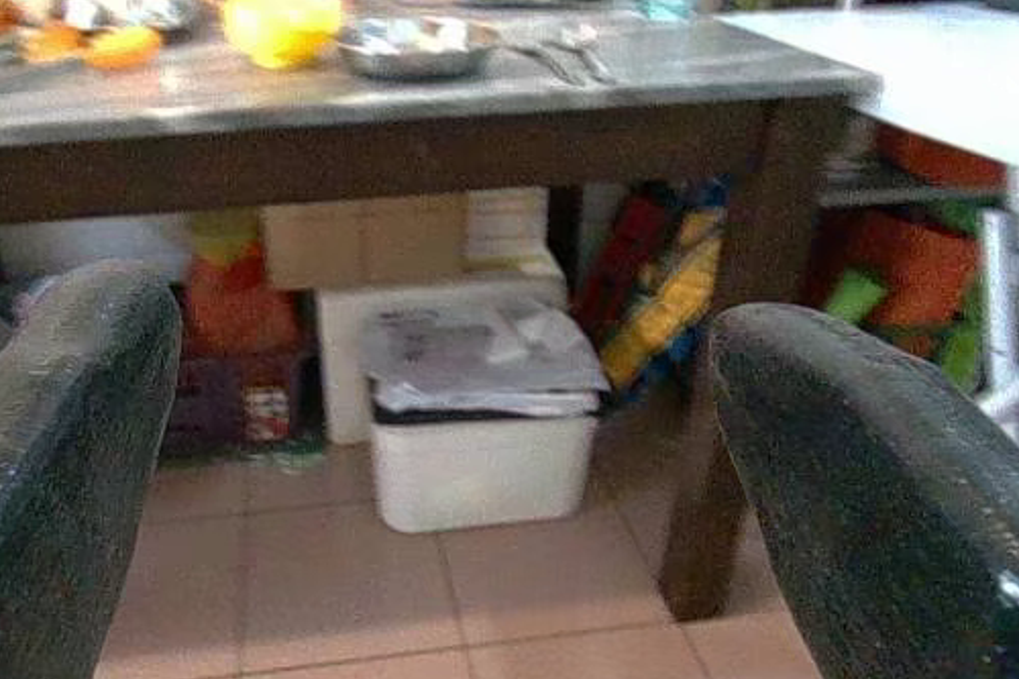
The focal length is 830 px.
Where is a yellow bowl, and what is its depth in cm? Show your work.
Pixel: (276, 27)
Edge pixels: (225, 29), (339, 29)
Size in pixels = 339 − 225 = 114 px
Physical size ≈ 10.8 cm
Distance from the camera = focal length × physical size / size in pixels = 830 × 10.8 / 114 = 78.6 cm
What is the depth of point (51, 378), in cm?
7.3
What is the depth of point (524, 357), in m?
1.114
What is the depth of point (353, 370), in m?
1.302
